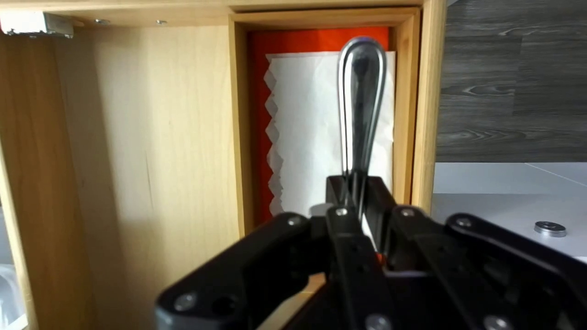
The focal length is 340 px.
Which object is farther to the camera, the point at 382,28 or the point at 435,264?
the point at 382,28

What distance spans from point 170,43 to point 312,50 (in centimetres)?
14.4

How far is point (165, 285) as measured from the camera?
1.336 ft

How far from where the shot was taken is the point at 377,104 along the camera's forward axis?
155mm

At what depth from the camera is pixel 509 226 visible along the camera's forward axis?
1.022ft

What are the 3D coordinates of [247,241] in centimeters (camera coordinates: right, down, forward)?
(-1.5, 2.4, 10.8)

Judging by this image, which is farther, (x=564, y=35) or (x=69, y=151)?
(x=564, y=35)

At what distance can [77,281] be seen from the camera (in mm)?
383

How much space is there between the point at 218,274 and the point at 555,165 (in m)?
1.143

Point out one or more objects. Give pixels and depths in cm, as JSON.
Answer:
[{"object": "inner box", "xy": [238, 135], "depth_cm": 29.2}]

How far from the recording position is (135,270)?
0.404 meters

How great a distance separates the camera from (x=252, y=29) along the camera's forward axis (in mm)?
299

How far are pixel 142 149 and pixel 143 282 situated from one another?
0.540 feet

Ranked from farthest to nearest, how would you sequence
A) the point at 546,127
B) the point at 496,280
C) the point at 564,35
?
1. the point at 546,127
2. the point at 564,35
3. the point at 496,280

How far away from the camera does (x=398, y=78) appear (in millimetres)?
316

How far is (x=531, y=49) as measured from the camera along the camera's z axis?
958 millimetres

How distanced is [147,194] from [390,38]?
0.304 metres

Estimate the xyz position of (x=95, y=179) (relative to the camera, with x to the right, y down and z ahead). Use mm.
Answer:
(-225, 15, 379)
